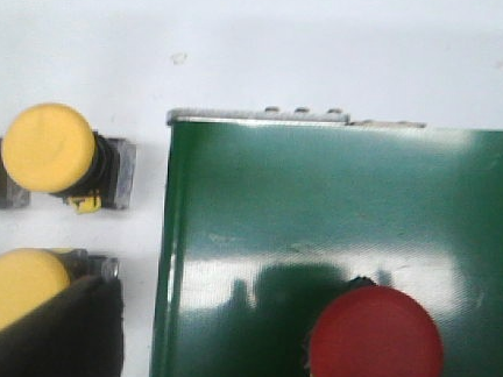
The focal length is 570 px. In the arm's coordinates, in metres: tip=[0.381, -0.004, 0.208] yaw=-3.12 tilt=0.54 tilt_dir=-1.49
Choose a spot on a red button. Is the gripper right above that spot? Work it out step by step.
Red button: at (374, 354)
Where the gripper would land: (313, 332)
Gap right in the picture ≈ 0.016 m
Gap up in the picture ≈ -0.004 m
Picture right, in the arm's axes = (cos(yaw), sin(yaw)) = (cos(-3.12), sin(-3.12)) = (-1.000, -0.022)
Picture up, in the arm's axes = (-sin(yaw), cos(yaw)) = (0.022, -1.000)
Move = gap right · picture right + gap up · picture up = 0.016 · (-1.000, -0.022) + (-0.004) · (0.022, -1.000) = (-0.016, 0.004) m
Target = tip + move = (0.381, -0.004) + (-0.016, 0.004) = (0.365, 0.000) m
Distance to move = √((-0.016)² + 0.004²) = 0.016 m
Lined up (within 0.02 m)? 0.016 < 0.02, so yes
